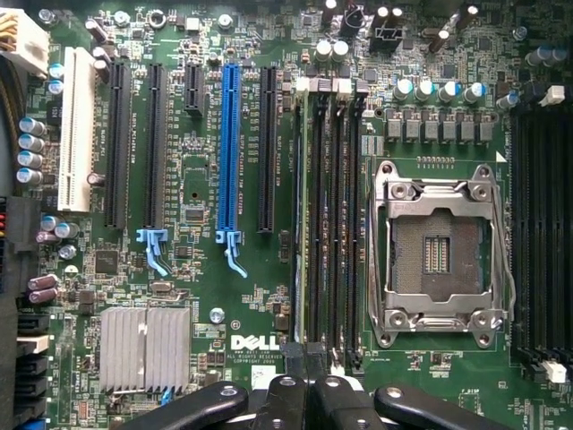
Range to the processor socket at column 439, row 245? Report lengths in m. approximately 0.198 meters
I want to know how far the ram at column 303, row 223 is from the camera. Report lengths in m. approximately 0.184 meters
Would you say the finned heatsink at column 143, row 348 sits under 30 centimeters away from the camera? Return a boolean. true
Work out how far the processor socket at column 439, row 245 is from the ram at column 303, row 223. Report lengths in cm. approximately 8.0 centimeters
